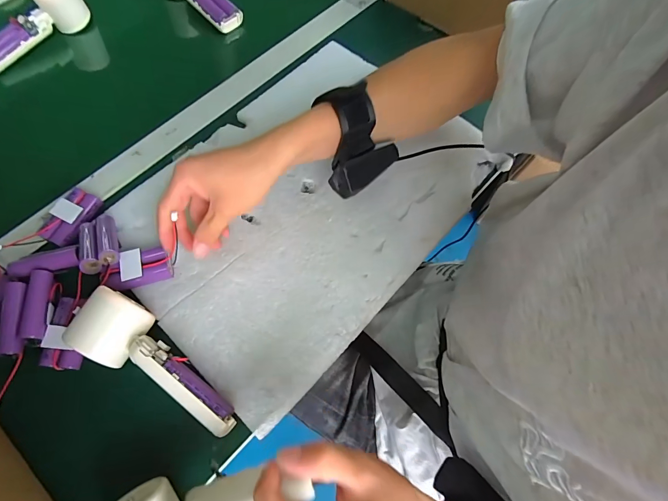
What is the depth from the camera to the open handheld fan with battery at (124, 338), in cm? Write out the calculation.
Opposite edges: (71, 323), (236, 422)
Physical span across the line of sight ≈ 16.4 cm
Span in pixels = √((236 - 71)² + (422 - 323)²) = 192 px
Focal length ≈ 340 px
Depth = focal length × physical span / span in pixels = 340 × 16.4 / 192 = 29.0 cm
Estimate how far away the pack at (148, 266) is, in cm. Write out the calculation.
Opposite edges: (102, 283), (172, 264)
Physical span across the line of sight ≈ 7.0 cm
Span in pixels = √((172 - 102)² + (283 - 264)²) = 73 px
Depth = focal length × physical span / span in pixels = 340 × 7.0 / 73 = 32.6 cm
